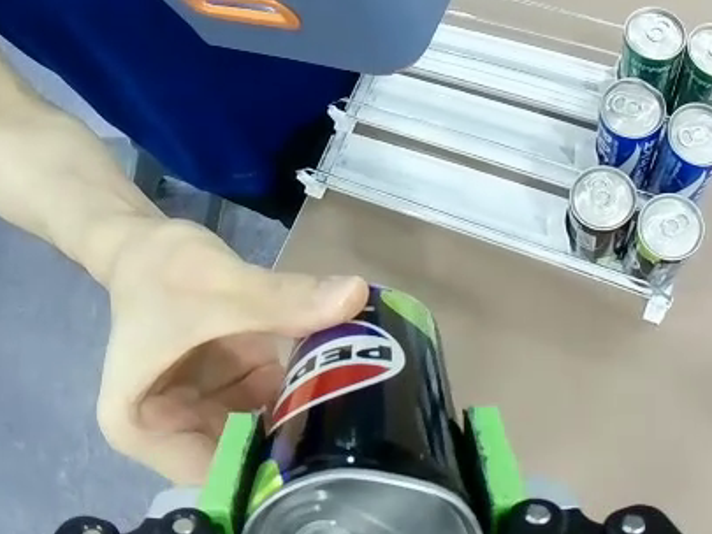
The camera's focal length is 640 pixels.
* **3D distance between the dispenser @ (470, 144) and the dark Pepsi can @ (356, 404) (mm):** 518
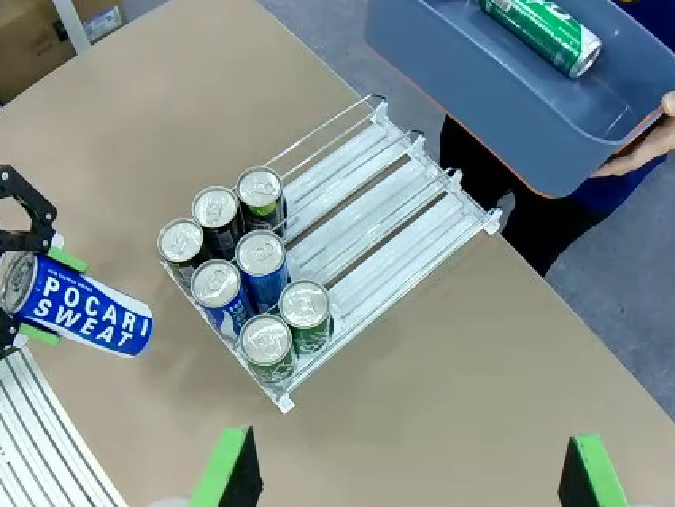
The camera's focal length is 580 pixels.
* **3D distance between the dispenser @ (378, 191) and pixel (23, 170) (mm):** 547
